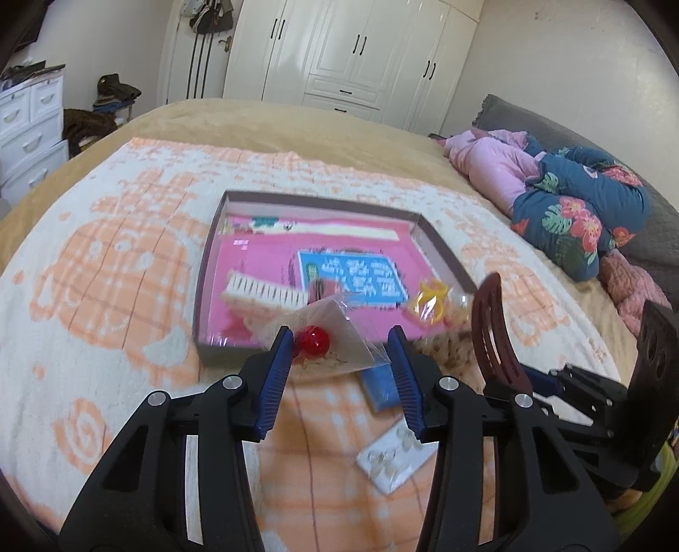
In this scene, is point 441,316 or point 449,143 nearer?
point 441,316

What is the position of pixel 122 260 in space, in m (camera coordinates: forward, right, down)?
(0.219, -0.242, -0.011)

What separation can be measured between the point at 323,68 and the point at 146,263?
2.60m

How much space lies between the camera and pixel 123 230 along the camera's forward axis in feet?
0.82

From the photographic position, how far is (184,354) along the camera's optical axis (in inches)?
7.03

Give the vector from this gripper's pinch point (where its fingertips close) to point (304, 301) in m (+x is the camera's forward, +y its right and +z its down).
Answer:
(0.083, -0.028, -0.009)

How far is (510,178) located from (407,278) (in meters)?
0.72

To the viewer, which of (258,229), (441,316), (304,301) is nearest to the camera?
(304,301)

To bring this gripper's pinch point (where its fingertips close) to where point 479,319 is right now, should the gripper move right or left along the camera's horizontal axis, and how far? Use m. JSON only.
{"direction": "right", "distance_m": 0.091}

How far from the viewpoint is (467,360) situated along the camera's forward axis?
8.75 inches

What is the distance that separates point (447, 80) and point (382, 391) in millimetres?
3168

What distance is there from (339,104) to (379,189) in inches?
90.16

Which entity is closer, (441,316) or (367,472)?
(367,472)

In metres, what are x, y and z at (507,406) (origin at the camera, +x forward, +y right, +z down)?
(0.061, 0.053, 0.042)

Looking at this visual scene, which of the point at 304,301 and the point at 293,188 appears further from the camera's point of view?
the point at 293,188

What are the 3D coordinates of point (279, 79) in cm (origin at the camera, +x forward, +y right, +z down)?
(196.7, -57.3, -182.4)

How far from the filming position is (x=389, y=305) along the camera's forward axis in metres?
0.29

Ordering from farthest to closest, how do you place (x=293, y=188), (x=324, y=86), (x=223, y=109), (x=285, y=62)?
(x=324, y=86) > (x=285, y=62) > (x=223, y=109) > (x=293, y=188)

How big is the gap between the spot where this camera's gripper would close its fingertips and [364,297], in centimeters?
15.6

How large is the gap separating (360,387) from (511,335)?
0.23 meters

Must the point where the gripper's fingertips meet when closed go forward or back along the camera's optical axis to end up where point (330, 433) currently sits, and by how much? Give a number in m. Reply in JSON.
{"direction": "forward", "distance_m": 0.034}

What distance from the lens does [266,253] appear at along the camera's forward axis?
0.965 ft

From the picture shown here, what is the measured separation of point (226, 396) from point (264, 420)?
1.4 centimetres

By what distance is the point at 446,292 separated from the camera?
303 mm

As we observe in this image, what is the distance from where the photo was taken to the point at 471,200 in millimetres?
715

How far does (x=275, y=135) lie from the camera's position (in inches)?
27.70

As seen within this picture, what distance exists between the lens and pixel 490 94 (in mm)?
1767
